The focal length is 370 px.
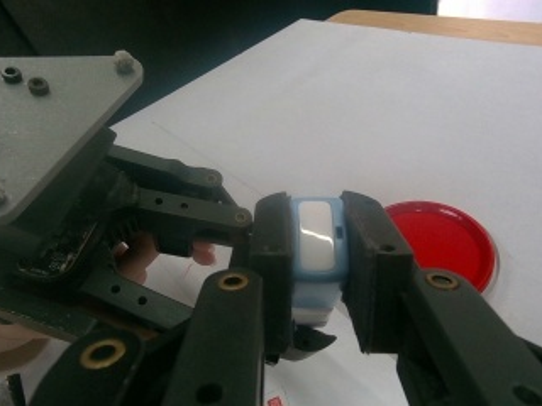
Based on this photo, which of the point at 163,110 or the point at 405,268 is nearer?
the point at 405,268

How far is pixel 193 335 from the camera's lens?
0.06 m

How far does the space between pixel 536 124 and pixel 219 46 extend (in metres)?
1.11

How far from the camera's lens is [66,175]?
109 mm

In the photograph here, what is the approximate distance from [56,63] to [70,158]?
30 millimetres

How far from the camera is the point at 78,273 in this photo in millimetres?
127

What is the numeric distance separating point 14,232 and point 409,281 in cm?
10.2

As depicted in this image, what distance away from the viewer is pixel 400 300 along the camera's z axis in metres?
0.07

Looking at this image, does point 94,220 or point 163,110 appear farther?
point 163,110

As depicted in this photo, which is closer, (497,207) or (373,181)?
(497,207)

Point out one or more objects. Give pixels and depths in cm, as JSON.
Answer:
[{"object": "small stamp", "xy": [317, 254], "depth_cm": 8.8}]

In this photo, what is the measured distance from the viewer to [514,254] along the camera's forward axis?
0.20m

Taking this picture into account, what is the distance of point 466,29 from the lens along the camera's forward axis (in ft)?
1.47

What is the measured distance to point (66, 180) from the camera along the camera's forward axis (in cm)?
11.0

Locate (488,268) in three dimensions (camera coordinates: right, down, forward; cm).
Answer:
(11.1, 3.3, 18.3)

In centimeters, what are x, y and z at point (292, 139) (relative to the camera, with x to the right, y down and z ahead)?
(2.0, -5.9, 34.1)

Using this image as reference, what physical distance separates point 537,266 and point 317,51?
365mm

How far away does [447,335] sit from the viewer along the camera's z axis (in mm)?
55
